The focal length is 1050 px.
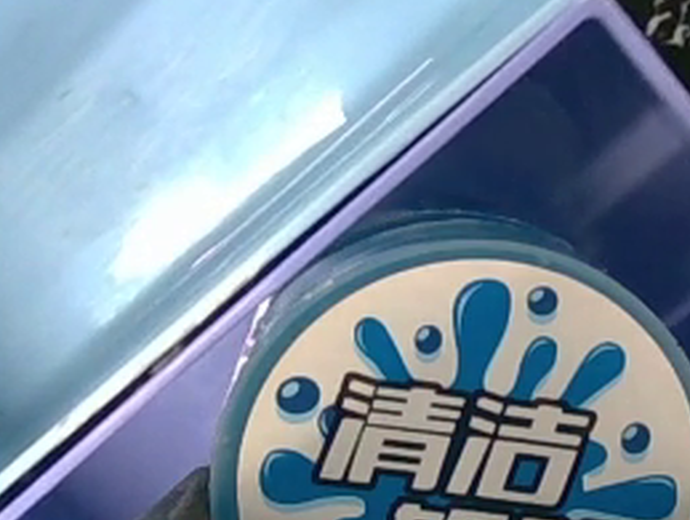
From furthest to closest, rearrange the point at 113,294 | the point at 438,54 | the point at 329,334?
the point at 113,294
the point at 438,54
the point at 329,334

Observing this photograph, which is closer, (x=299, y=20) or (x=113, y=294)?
(x=299, y=20)

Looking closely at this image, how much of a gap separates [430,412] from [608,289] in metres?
0.03

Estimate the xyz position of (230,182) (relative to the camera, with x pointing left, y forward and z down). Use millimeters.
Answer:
(22, 218, -15)

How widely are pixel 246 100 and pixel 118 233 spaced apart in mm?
39

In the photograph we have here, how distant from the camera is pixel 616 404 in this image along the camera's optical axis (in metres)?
0.12

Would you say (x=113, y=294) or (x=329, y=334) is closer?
(x=329, y=334)

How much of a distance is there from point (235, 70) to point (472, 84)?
8.4 centimetres

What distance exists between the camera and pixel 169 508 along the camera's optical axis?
0.13m

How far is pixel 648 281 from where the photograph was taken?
0.686 ft

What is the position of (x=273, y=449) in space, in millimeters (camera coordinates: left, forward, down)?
(8, 126, 23)

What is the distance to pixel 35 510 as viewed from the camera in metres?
0.24

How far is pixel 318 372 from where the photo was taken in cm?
12.5

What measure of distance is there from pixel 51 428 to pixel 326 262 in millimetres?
53

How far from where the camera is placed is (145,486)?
239 mm

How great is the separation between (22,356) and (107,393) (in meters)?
0.09

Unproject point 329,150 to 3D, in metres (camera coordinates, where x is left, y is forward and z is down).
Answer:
(0.003, 0.212, -0.021)

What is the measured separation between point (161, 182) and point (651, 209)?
99mm

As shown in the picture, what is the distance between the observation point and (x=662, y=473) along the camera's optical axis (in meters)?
0.12

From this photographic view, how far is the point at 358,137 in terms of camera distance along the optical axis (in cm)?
20.8

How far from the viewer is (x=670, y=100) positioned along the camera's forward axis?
13.1 centimetres

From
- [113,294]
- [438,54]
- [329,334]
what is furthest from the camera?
[113,294]
